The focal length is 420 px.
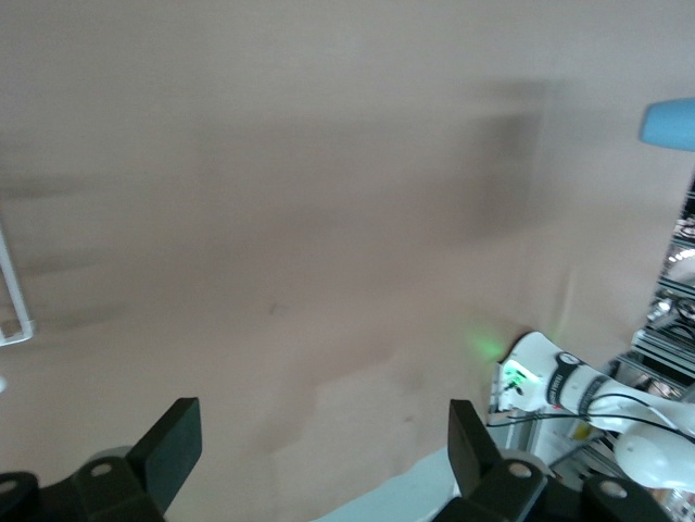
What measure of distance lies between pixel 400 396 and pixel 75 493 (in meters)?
0.833

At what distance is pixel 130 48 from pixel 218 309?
0.335m

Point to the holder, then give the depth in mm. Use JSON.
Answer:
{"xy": [13, 315], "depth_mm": 467}

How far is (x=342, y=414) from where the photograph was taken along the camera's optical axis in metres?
0.810

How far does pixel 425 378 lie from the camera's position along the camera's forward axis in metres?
0.907

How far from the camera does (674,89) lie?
1.050 m

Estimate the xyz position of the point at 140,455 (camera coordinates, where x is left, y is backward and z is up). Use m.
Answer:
(0.058, -0.115, -0.052)

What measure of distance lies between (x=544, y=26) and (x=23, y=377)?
95.8 cm

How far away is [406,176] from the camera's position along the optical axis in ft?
2.287

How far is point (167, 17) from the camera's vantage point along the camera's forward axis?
0.451 meters

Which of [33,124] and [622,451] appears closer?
[33,124]

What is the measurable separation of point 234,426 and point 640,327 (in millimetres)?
1435

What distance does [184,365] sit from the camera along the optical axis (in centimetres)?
60.0

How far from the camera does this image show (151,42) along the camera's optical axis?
451 millimetres

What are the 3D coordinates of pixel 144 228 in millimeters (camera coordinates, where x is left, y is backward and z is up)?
(251, -511, 45)

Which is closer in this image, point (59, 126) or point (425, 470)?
point (59, 126)

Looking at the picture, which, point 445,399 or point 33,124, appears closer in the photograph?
point 33,124

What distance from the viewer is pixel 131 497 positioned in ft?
0.298
